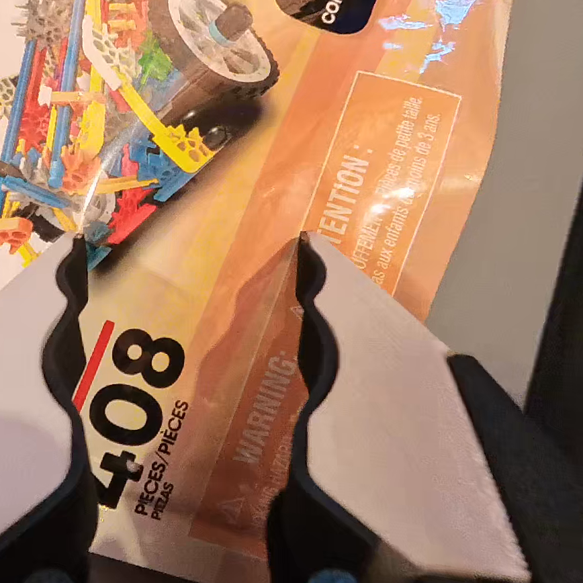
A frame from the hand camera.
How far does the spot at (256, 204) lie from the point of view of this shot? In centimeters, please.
Roughly 16.0 centimeters.

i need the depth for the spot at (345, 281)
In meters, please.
0.115 meters from the camera.

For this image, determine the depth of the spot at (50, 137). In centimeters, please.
14.0 centimeters or so.

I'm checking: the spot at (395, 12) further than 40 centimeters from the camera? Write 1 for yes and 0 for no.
0

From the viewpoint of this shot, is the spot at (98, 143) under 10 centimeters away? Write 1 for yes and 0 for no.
0

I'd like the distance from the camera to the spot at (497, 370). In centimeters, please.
Close to 23.0 centimeters.

